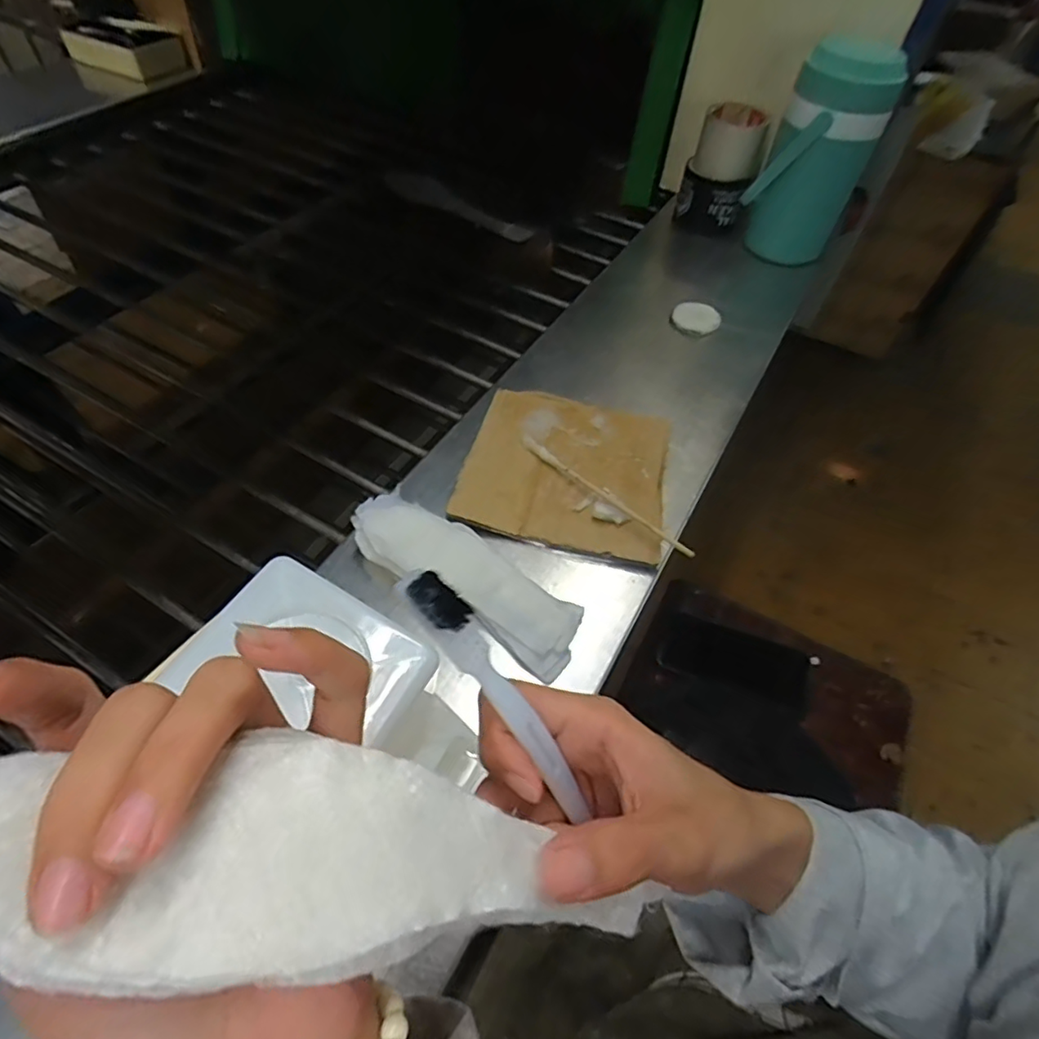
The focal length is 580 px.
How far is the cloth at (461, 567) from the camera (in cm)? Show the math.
Opposite edges: (356, 507), (571, 658)
True size across the view ≈ 20.4 cm
Apparent size = √((571 − 356)² + (658 − 507)²) = 263 px
Depth = focal length × true size / apparent size = 580 × 20.4 / 263 = 45.0 cm
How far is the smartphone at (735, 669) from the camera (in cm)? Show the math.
Opposite edges: (662, 635), (807, 687)
True size across the view ≈ 18.0 cm
Apparent size = √((807 − 662)² + (687 − 635)²) = 154 px
Depth = focal length × true size / apparent size = 580 × 18.0 / 154 = 67.8 cm
